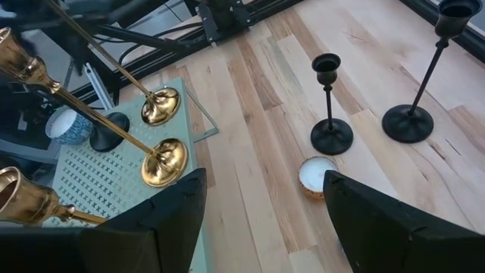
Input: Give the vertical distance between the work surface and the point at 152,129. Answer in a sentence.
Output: Its height is 150 mm.
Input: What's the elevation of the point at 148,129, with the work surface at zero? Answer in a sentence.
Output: Its height is 150 mm.
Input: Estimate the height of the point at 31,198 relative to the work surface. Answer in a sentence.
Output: Its height is 298 mm.
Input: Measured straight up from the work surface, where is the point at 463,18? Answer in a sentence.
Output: Its height is 197 mm.
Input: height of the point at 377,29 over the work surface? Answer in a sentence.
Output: It's 0 mm up.
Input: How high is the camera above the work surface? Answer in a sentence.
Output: It's 386 mm up.
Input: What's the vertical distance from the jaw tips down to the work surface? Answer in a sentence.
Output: The tips are 285 mm up.
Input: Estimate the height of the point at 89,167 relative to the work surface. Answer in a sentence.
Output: Its height is 150 mm.
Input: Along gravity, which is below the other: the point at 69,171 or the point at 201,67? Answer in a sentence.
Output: It's the point at 201,67.
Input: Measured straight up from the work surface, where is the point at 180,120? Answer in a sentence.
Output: It's 152 mm up.
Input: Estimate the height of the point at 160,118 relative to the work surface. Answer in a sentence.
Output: Its height is 155 mm.
